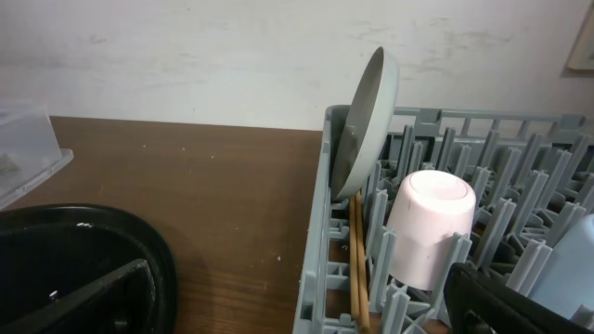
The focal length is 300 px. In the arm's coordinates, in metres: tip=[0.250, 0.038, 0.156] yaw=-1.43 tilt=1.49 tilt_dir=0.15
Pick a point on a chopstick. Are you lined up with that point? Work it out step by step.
Chopstick: pixel (355, 315)
Spot straight below the gripper: below the image
Error right in the image ≈ 0.046 m
Error up in the image ≈ 0.085 m
Image right, in the arm's axes = (cos(yaw), sin(yaw)) = (cos(-1.43), sin(-1.43)) = (0.140, -0.990)
Image up, in the arm's axes = (-sin(yaw), cos(yaw)) = (0.990, 0.140)
Move = error right · image right + error up · image up = 0.046 · (0.140, -0.990) + 0.085 · (0.990, 0.140) = (0.091, -0.034) m
Target = tip + move = (0.250, 0.038) + (0.091, -0.034) = (0.341, 0.004) m
Length of the move = √(0.091² + (-0.034)²) = 0.097 m
Lined up (within 0.02 m)? 0.097 ≥ 0.02, so no
